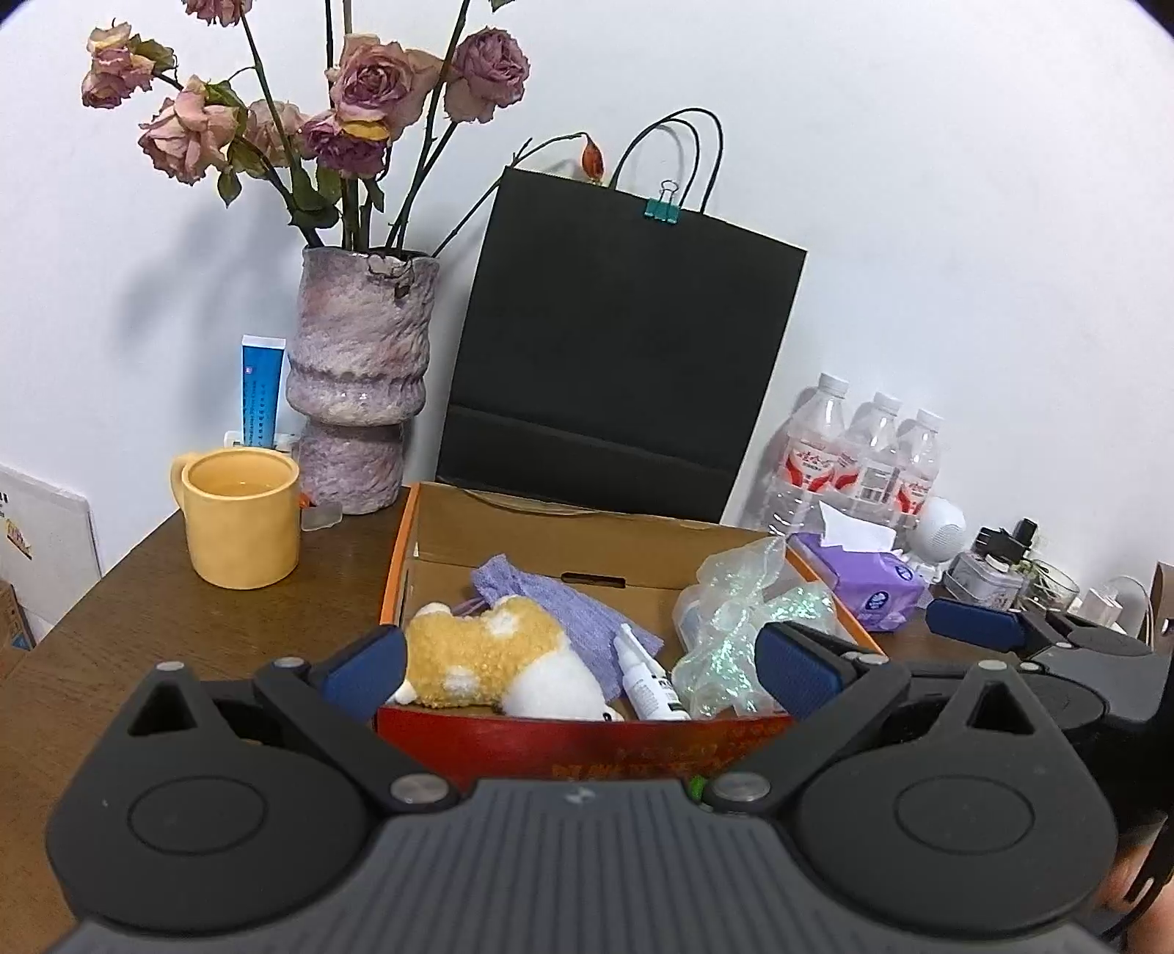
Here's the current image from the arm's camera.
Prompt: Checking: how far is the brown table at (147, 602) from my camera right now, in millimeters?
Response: Measured from the camera, the brown table at (147, 602) is 300 mm away.

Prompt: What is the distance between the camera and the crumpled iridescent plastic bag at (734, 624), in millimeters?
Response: The distance between the lens and the crumpled iridescent plastic bag at (734, 624) is 336 mm.

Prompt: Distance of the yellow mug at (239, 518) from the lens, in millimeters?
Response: The z-distance from the camera to the yellow mug at (239, 518) is 328 mm.

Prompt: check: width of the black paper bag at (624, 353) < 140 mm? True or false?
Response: False

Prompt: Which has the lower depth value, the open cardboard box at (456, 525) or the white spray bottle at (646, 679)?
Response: Comparing the open cardboard box at (456, 525) with the white spray bottle at (646, 679), the nearer to the camera is the white spray bottle.

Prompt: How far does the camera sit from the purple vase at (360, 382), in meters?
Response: Looking through the camera, the purple vase at (360, 382) is about 0.427 m away.

